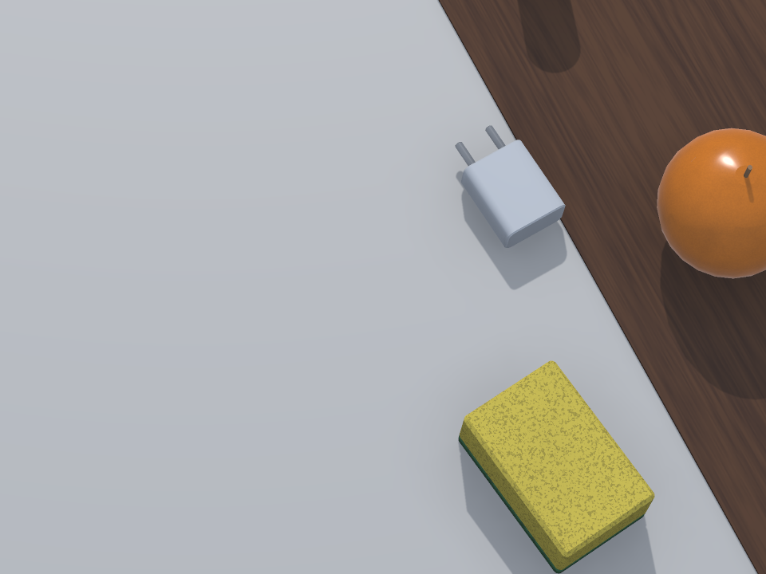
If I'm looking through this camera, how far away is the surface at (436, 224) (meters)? 1.31m.
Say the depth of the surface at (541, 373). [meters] 1.24m.
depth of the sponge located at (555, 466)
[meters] 1.23m.
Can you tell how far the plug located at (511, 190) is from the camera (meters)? 1.29m.
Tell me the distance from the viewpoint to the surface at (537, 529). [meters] 1.23m.
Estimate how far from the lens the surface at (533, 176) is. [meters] 1.30m.
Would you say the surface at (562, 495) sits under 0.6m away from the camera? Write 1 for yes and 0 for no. 0
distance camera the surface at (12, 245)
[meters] 1.29m.
